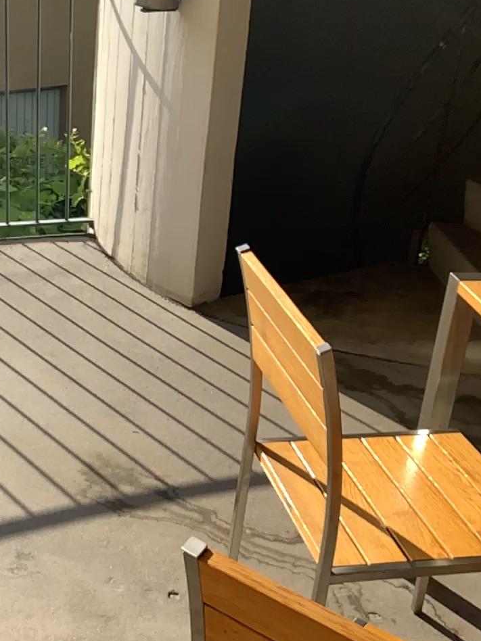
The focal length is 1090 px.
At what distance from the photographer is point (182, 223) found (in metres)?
3.87

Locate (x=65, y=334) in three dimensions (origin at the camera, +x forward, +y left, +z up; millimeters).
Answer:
(3586, 582, -47)

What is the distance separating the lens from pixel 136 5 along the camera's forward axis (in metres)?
3.93

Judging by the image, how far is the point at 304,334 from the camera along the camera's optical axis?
2000 mm

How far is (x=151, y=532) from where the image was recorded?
8.53 ft

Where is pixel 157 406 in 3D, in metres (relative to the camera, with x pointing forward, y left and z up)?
(3.19, 0.25, -0.25)

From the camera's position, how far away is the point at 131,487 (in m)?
2.78

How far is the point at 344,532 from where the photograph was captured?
1888mm

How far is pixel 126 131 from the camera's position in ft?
13.6

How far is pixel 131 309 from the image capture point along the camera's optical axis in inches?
151

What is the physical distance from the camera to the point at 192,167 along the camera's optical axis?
377cm
